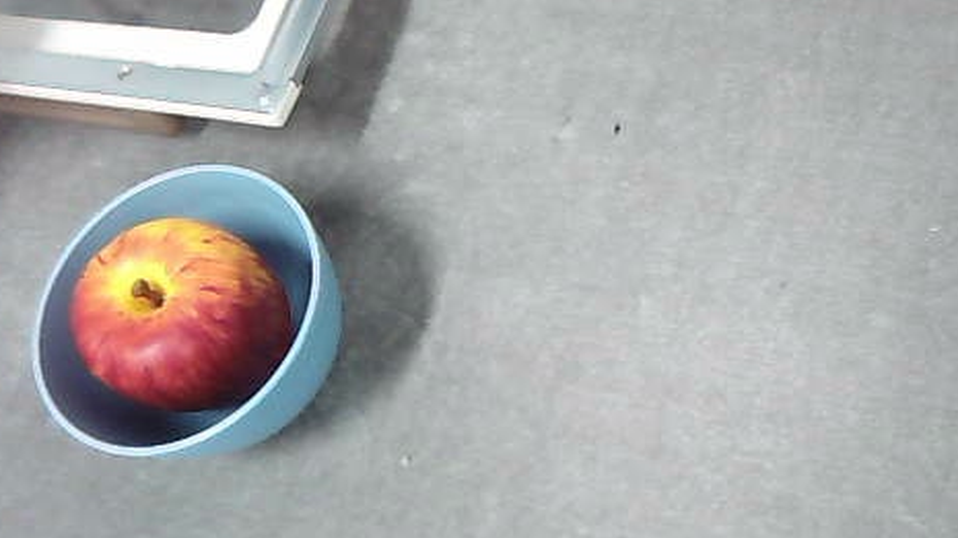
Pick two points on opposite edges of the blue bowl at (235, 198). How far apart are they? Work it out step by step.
Physical size ≈ 12.2 cm
Edges: (38, 311), (340, 311)
Apparent size = 340 - 38 = 302 px
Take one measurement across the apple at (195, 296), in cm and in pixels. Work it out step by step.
Physical size ≈ 7.0 cm
Edges: (124, 392), (237, 240)
Apparent size = sqrt((237 - 124)^2 + (392 - 240)^2) = 189 px
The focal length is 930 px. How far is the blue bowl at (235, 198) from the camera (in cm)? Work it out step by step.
Depth = focal length * physical size / apparent size = 930 * 12.2 / 302 = 37.6 cm
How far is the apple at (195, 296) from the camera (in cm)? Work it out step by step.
Depth = focal length * physical size / apparent size = 930 * 7.0 / 189 = 34.4 cm
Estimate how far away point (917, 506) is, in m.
0.329
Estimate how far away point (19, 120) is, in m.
0.484
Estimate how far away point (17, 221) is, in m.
0.461
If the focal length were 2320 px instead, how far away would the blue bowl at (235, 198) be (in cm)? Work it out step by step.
Depth = focal length * physical size / apparent size = 2320 * 12.2 / 302 = 93.7 cm
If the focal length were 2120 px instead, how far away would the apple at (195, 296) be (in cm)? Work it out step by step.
Depth = focal length * physical size / apparent size = 2120 * 7.0 / 189 = 78.5 cm
